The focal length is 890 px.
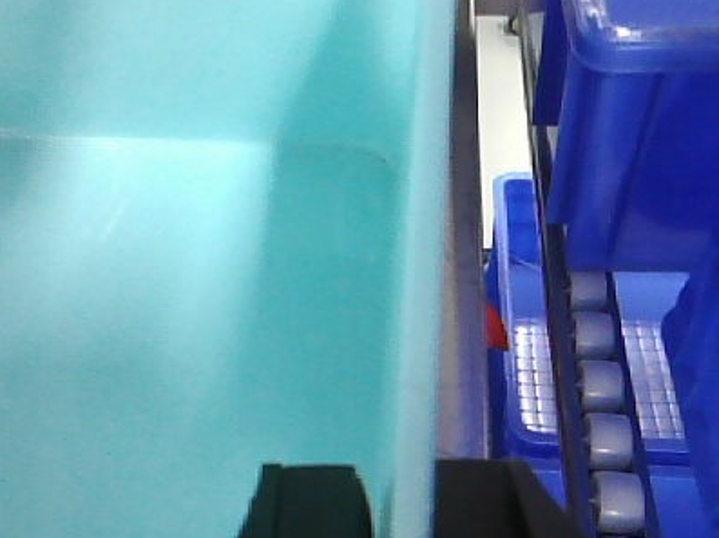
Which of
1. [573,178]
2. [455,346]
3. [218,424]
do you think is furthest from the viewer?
[573,178]

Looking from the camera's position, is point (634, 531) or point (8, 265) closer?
point (8, 265)

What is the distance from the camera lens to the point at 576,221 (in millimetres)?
526

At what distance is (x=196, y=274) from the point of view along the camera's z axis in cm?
22.2

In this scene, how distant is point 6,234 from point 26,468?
57 millimetres

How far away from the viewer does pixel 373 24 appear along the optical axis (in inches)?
9.81

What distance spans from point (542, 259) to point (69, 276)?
418 millimetres

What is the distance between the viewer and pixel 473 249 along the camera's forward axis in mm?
469

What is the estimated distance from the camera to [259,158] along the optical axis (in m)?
0.239

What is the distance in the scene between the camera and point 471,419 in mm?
390

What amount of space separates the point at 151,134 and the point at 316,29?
5.2 centimetres

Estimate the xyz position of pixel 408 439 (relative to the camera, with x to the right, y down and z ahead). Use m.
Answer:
(0.006, 0.021, 0.108)

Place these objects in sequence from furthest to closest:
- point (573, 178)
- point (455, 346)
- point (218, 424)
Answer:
1. point (573, 178)
2. point (455, 346)
3. point (218, 424)

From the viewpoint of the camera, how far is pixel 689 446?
1.518 ft

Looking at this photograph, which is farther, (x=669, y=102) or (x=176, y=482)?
(x=669, y=102)

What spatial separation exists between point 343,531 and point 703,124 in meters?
0.398

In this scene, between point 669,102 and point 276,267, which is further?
point 669,102

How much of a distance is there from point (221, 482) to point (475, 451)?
172 millimetres

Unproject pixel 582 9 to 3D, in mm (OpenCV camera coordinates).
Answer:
(110, -128, 443)

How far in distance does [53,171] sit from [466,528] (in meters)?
0.168

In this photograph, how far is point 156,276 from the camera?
0.221m

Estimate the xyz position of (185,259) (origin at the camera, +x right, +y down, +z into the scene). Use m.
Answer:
(-0.043, -0.002, 0.223)

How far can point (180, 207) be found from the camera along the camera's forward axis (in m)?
0.228
